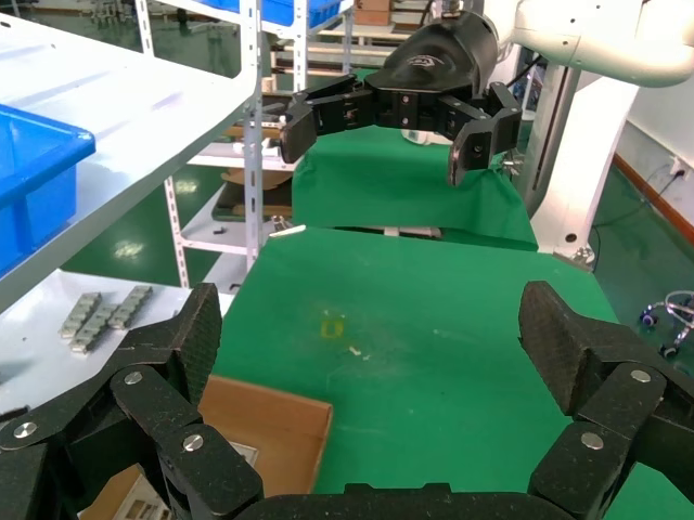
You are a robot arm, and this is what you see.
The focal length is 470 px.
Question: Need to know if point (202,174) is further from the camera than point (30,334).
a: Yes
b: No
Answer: a

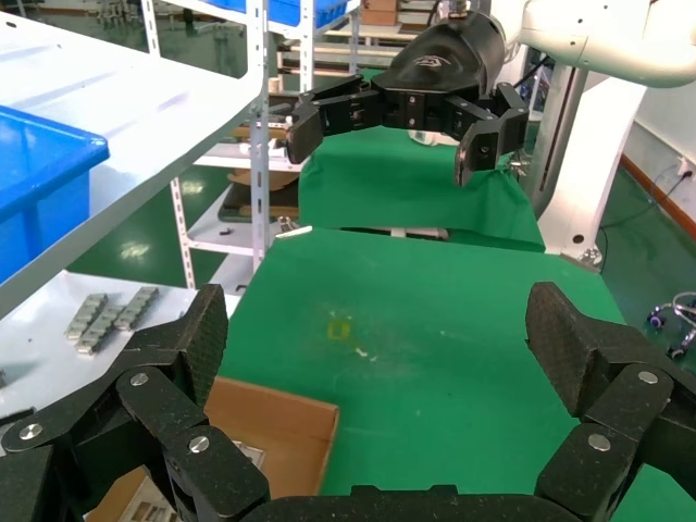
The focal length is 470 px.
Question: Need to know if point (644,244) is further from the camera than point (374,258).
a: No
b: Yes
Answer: b

